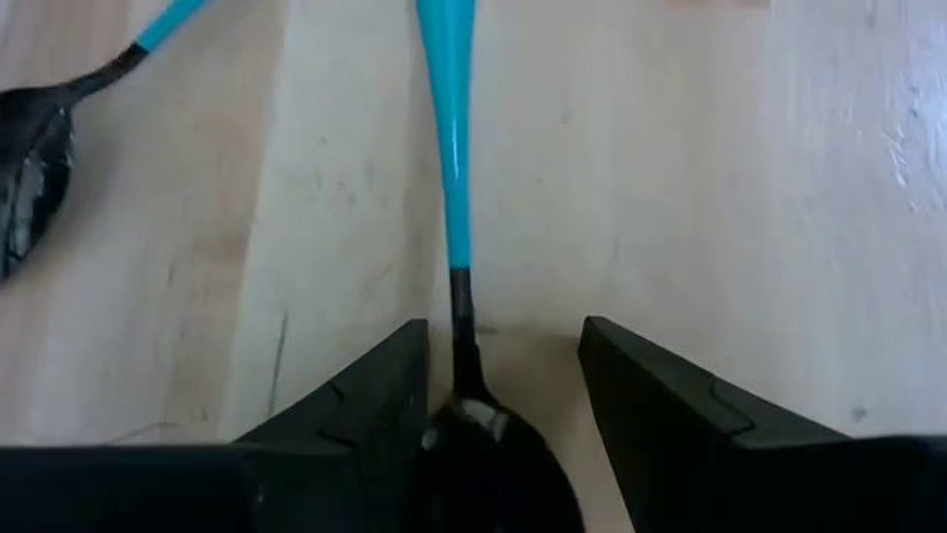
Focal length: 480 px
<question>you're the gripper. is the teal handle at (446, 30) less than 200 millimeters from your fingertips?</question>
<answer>yes</answer>
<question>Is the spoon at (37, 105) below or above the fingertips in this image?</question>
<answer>above</answer>
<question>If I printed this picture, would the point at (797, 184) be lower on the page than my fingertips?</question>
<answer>no</answer>
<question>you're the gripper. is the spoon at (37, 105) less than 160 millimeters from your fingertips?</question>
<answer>yes</answer>
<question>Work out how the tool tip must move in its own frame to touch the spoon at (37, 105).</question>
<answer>110 millimeters to the left / 52 millimeters up / 20 millimeters forward</answer>
